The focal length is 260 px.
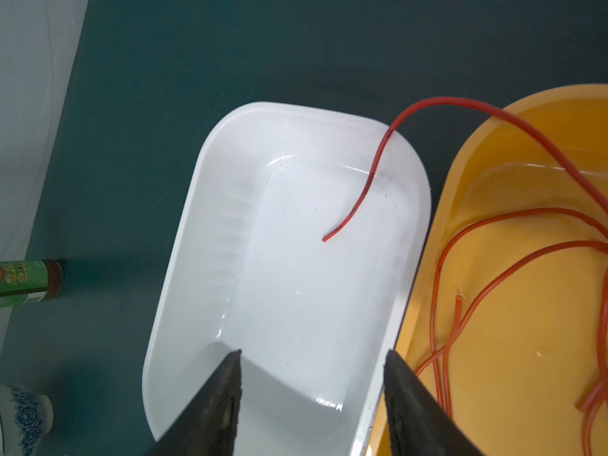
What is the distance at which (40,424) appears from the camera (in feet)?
1.093

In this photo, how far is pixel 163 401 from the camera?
0.205 metres

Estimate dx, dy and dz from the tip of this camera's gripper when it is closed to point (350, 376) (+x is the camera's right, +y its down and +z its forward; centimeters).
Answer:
(3.4, 5.9, 10.3)

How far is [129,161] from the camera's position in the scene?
1.072 ft

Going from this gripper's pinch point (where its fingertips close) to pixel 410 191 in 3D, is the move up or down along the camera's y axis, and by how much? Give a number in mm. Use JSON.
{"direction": "up", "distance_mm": 67}

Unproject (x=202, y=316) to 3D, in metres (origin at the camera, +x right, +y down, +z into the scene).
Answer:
(-0.090, 0.074, 0.233)

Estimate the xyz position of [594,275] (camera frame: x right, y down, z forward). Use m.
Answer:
(0.171, 0.026, 0.145)

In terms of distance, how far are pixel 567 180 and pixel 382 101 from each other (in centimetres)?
13.1

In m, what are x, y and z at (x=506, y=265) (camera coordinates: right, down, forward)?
(0.131, 0.023, 0.162)

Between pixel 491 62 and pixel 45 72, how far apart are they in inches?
22.88

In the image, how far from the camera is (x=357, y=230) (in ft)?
0.666

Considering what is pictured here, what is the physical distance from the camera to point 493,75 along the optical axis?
0.567 feet

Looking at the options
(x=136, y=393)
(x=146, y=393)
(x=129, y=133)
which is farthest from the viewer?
(x=129, y=133)

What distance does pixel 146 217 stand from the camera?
0.309 m

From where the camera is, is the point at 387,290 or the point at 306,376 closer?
the point at 387,290

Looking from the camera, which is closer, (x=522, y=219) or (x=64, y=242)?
(x=522, y=219)

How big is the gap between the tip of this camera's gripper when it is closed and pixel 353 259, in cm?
11.7

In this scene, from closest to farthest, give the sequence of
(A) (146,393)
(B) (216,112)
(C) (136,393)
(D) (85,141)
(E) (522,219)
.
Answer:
1. (E) (522,219)
2. (A) (146,393)
3. (B) (216,112)
4. (C) (136,393)
5. (D) (85,141)

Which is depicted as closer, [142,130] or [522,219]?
[522,219]

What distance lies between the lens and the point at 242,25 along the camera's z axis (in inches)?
10.44

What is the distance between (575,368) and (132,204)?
42.2cm

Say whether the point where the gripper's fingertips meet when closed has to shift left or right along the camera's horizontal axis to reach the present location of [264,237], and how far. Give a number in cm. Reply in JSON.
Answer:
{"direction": "left", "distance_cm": 3.8}

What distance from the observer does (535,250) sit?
157mm

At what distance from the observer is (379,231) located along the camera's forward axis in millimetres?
195

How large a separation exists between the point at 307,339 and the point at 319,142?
0.150 m

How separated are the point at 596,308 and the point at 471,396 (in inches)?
3.48

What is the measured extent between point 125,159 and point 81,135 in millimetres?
110
